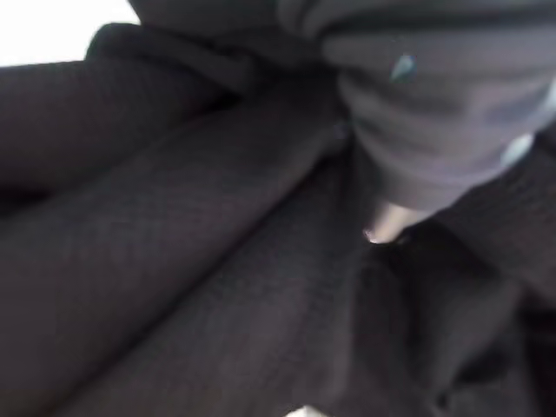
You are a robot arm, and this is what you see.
- Give me the range from the camera to the spot at (313,93).
(A) 2.8 inches
(B) 5.9 inches
- A
- Give me the range from the camera to the spot at (91,52).
(A) 3.1 inches
(B) 1.5 inches
- A
- Give me the range from the camera to the spot at (42,193).
(A) 15.0 inches
(B) 4.6 inches
(C) 2.6 inches
(D) 8.3 inches
- C
- Give me the range from the camera to the spot at (122,314).
(A) 2.1 inches
(B) 0.8 inches
(C) 1.3 inches
(D) 3.2 inches
- A
- Give me the range from the camera to the spot at (489,138).
(A) 1.1 inches
(B) 3.8 inches
(C) 2.0 inches
- C
- Give me the range from the camera to the spot at (164,16).
(A) 2.8 inches
(B) 4.9 inches
(C) 1.6 inches
- A
- How far away from the viewer does the spot at (155,47) sit?
(A) 2.0 inches
(B) 1.0 inches
(C) 1.5 inches
(D) 2.9 inches
- D
- Please give distance of the spot at (489,138) from the spot at (122,314).
(A) 3.1 inches
(B) 2.0 inches
- A
